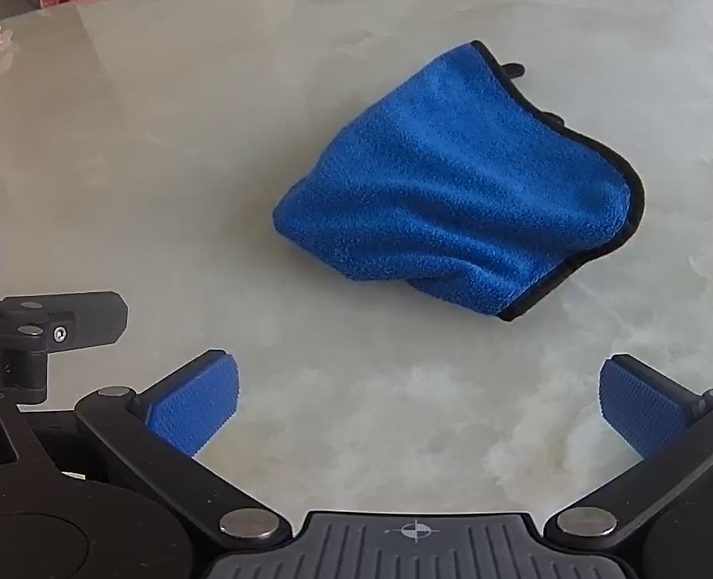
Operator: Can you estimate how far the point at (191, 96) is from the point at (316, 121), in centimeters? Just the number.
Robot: 15.7
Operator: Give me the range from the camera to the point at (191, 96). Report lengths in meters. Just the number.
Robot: 0.520
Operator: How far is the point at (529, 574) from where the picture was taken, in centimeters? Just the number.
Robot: 5.2
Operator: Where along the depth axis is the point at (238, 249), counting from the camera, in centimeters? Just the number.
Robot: 37.4
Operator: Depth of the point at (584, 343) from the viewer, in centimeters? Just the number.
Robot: 28.0
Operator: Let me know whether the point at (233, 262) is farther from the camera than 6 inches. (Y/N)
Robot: Y.
